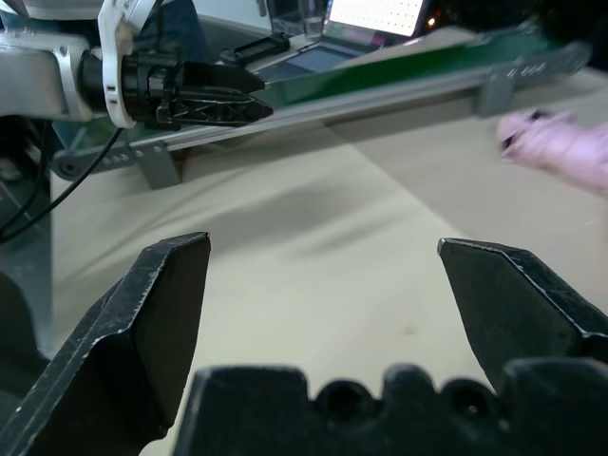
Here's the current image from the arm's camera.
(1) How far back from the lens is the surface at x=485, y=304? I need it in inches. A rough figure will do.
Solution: 3 inches.
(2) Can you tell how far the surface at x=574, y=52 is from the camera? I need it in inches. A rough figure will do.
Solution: 18 inches.
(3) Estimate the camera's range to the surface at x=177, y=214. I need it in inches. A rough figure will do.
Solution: 18 inches.
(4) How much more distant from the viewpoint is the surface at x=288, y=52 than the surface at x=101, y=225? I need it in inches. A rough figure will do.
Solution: 20 inches.
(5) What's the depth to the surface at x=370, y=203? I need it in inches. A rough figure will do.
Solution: 16 inches.
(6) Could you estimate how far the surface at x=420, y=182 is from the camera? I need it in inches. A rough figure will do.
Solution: 17 inches.
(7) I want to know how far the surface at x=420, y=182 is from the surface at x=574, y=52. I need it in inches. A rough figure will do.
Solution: 10 inches.
